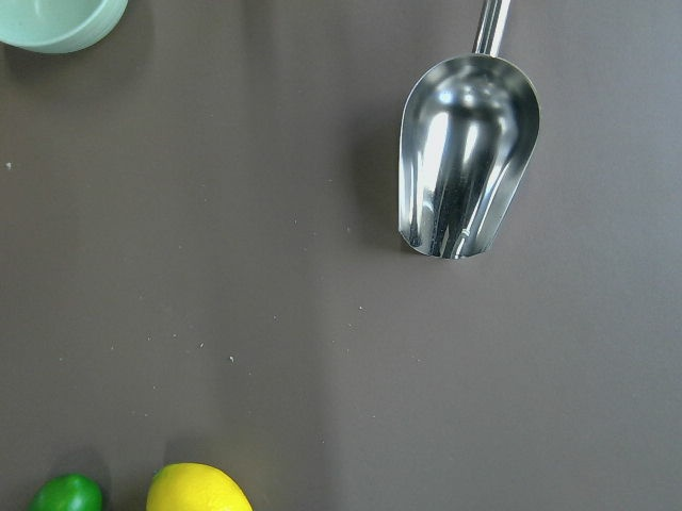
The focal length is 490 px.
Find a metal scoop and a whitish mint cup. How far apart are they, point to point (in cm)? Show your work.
Metal scoop: at (470, 128), depth ≈ 37.3 cm
Whitish mint cup: at (36, 26), depth ≈ 40.6 cm
Offset in the image plane ≈ 36.3 cm
Depth offset = 40.6 - 37.3 = 3.3 cm
Straight-line distance = √(offset in the image plane² + depth offset²) = √(36.3² + 3.3²) = 36.4 cm
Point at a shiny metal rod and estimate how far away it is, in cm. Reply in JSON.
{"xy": [488, 23], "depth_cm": 35.2}
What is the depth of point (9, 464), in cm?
41.8
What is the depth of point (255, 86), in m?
0.410
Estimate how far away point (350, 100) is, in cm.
40.3
